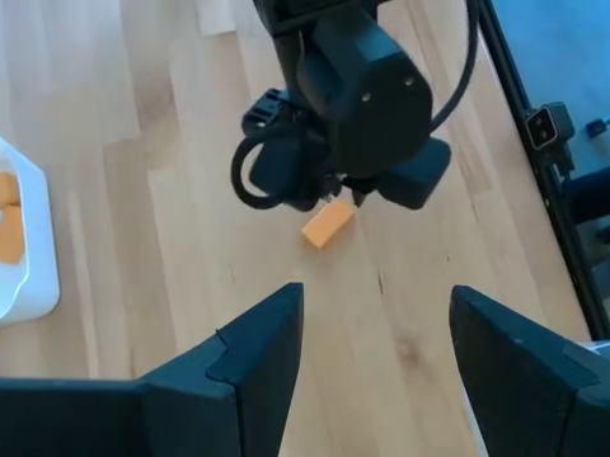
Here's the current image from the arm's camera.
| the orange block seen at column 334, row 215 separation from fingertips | 15 inches |
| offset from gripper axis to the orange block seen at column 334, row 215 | left: 1 inch; down: 4 inches |
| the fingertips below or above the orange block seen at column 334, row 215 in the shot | below |
